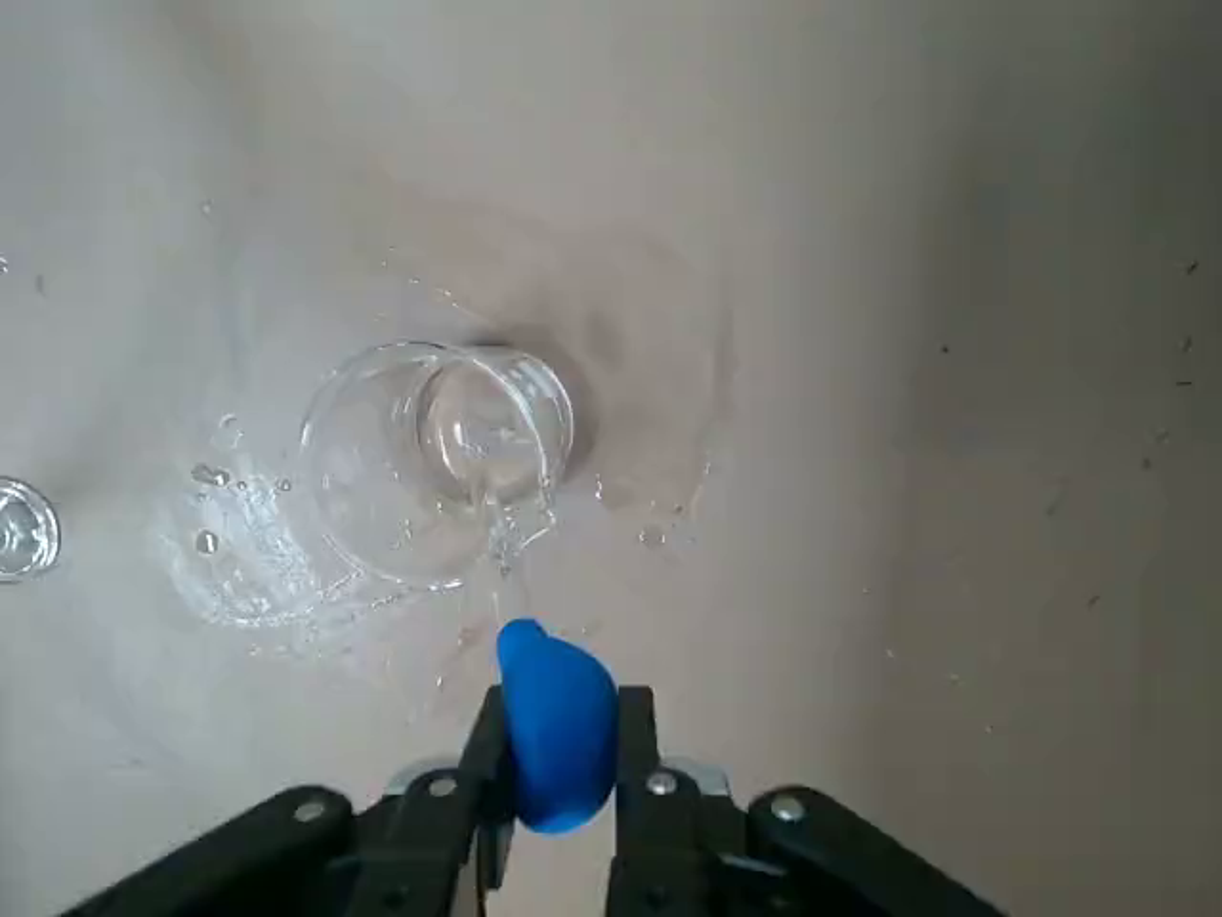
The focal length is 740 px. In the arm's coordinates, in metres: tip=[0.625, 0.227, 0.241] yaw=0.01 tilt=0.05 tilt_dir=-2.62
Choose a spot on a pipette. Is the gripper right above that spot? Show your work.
Pipette: pixel (556, 726)
Where the gripper would land: (573, 720)
Gap right in the picture ≈ -0.001 m
Gap up in the picture ≈ 0.011 m
Picture right, in the arm's axes = (cos(yaw), sin(yaw)) = (cos(0.01), sin(0.01)) = (1.000, 0.010)
Picture up, in the arm's axes = (-sin(yaw), cos(yaw)) = (-0.010, 1.000)
Move = gap right × picture right + gap up × picture up = -0.001 × (1.000, 0.010) + 0.011 × (-0.010, 1.000) = (-0.001, 0.011) m
Target = tip + move = (0.625, 0.227) + (-0.001, 0.011) = (0.624, 0.238) m
Distance to move = √((-0.001)² + 0.011²) = 0.011 m
Lined up (within 0.02 m)? 0.011 < 0.02, so yes
